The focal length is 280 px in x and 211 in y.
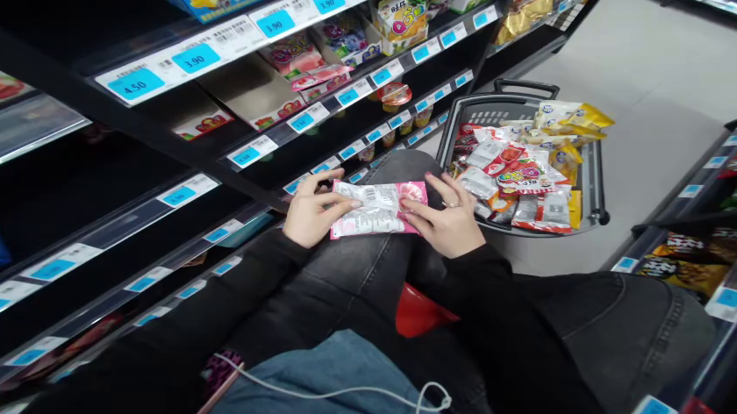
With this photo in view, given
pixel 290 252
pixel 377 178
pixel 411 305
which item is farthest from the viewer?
pixel 411 305

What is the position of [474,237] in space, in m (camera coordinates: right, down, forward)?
(0.132, 0.049, 0.357)

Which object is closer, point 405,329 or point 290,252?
point 290,252

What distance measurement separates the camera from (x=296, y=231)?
0.343 meters

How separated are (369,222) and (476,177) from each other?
1.210 ft

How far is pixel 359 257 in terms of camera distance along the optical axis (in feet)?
1.251

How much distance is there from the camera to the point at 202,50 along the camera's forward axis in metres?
0.275

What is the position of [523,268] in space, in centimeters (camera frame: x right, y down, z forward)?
(51.7, 26.7, 96.8)

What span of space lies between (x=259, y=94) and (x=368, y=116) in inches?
11.98

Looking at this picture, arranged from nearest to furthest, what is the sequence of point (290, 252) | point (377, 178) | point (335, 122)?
point (290, 252), point (377, 178), point (335, 122)

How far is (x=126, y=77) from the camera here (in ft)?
0.867

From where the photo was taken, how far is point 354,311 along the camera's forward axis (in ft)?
1.211

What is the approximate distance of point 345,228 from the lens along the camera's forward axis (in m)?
0.363

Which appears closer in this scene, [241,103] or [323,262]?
[323,262]

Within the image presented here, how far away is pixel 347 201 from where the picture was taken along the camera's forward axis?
1.191 feet

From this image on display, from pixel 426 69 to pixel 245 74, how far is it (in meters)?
0.510

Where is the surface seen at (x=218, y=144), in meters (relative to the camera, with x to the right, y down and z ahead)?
(-0.277, -0.152, 0.519)

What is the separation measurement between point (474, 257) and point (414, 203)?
4.45 inches

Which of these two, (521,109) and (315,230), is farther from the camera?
(521,109)

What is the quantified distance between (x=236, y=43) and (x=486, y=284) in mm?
454

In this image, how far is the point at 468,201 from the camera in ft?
1.202

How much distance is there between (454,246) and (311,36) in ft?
1.661

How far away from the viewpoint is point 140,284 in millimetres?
682
